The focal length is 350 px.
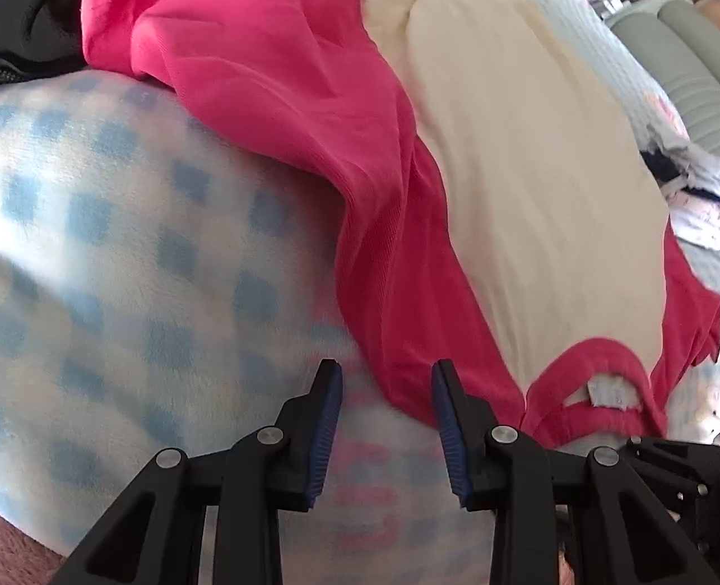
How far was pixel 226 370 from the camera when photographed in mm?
104

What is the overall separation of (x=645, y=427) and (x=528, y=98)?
0.967 feet

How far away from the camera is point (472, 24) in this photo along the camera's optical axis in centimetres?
27.2

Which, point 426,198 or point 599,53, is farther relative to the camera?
point 599,53

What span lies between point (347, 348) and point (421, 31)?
0.819ft

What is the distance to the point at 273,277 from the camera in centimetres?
12.0

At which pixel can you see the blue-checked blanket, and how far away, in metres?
(111, 257), 0.094 metres

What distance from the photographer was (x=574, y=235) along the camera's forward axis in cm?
21.2

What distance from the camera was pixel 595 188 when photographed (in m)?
0.257

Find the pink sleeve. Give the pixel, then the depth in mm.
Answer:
[381,257], 128 mm

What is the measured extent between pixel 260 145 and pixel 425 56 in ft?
0.533

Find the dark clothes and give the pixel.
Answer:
(17, 4)

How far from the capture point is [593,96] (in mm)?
375

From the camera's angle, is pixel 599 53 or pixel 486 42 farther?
pixel 599 53

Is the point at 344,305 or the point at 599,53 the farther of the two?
the point at 599,53

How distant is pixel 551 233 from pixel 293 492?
20.8 cm

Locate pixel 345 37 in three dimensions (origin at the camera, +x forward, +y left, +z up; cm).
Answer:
(16.6, 1.1, 15.1)

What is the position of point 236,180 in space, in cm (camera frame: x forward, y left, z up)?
(12.2, 4.8, 4.2)

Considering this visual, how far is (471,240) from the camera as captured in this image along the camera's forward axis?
0.168 meters

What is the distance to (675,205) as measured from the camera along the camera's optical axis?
347 millimetres
